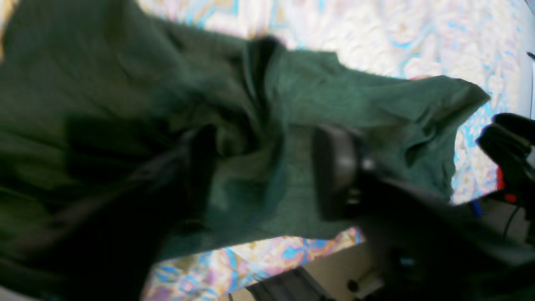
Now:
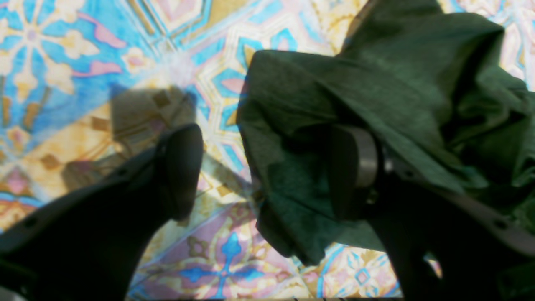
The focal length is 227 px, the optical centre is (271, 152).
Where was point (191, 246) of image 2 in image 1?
out of view
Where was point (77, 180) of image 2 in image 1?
out of view
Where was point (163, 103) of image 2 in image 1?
out of view
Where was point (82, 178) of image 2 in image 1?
out of view
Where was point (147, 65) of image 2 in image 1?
out of view
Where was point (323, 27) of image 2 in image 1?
out of view
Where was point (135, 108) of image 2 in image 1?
out of view
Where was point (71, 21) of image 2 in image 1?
out of view
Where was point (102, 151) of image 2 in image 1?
out of view
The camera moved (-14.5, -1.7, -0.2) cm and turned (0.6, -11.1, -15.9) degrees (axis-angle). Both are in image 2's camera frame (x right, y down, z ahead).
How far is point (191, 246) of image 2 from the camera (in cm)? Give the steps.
Match in image 1: out of view, so can't triangulate
Estimated depth: about 15.5 cm
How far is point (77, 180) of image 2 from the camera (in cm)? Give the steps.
Match in image 1: out of view, so can't triangulate
Estimated depth: about 12.7 cm
